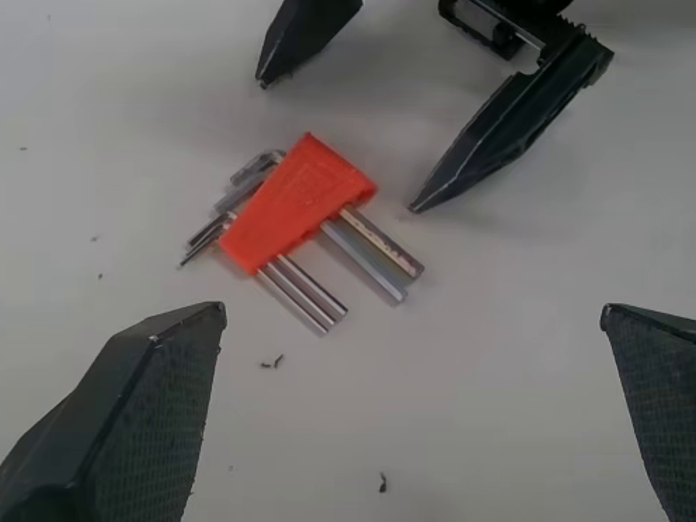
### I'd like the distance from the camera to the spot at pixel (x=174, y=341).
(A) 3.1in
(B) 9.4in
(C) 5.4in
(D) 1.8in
(A) 3.1in

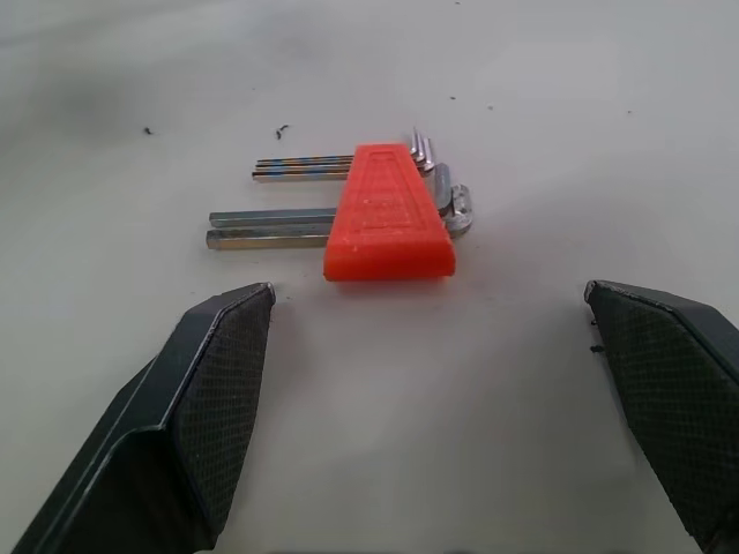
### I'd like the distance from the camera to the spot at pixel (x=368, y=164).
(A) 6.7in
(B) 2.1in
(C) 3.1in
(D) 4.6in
(D) 4.6in

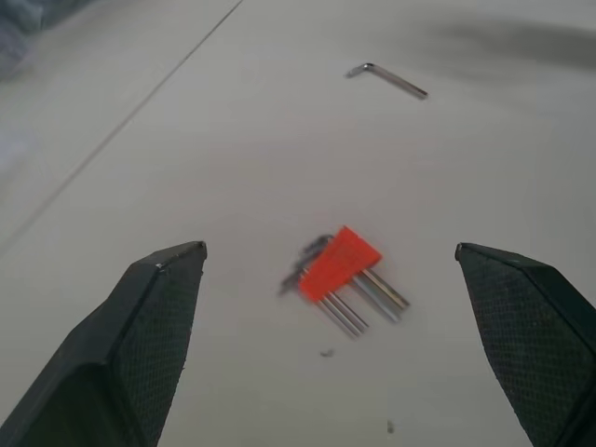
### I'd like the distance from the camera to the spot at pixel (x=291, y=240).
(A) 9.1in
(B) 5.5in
(A) 9.1in

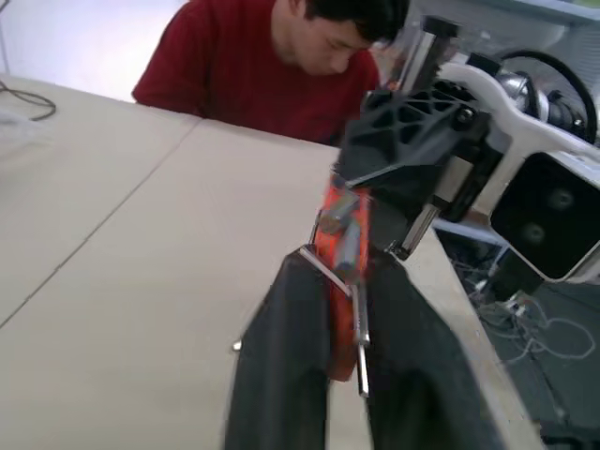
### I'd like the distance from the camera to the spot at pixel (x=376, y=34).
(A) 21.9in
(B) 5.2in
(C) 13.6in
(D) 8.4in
(A) 21.9in

